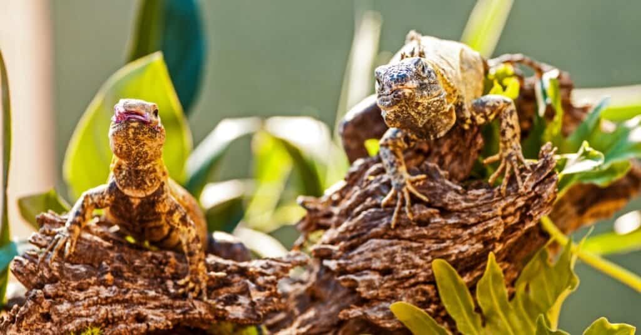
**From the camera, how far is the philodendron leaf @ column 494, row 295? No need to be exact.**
385 mm

